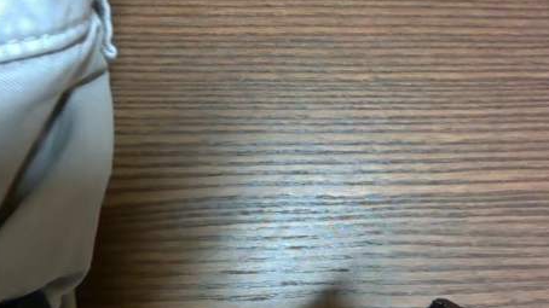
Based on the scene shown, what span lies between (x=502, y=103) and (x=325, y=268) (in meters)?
0.092

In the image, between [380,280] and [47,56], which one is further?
[380,280]

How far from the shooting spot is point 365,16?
6.07 inches

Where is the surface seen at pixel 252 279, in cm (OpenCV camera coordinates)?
(-0.8, 4.1, 12.7)

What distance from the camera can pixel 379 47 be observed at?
0.500 ft

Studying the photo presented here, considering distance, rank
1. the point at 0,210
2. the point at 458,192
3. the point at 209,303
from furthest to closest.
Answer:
the point at 458,192
the point at 209,303
the point at 0,210

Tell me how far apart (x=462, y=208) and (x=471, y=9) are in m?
0.078

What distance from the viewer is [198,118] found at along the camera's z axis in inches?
5.31

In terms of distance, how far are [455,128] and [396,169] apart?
28 mm

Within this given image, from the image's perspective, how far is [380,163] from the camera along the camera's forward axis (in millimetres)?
143

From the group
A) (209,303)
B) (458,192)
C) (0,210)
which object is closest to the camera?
(0,210)

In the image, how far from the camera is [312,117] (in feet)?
0.466

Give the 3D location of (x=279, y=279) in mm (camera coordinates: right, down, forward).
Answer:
(2, 42, 129)

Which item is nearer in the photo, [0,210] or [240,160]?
[0,210]

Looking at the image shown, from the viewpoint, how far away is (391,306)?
5.25 inches

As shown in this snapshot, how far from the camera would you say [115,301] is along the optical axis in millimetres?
118

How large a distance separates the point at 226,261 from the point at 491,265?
93 millimetres

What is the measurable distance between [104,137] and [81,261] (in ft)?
0.126

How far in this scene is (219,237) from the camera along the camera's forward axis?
12.8 centimetres

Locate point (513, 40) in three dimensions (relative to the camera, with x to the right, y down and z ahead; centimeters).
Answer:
(9.2, -4.4, 16.2)

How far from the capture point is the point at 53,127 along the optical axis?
0.109m

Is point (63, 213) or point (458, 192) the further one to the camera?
point (458, 192)

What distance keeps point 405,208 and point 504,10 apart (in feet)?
0.296
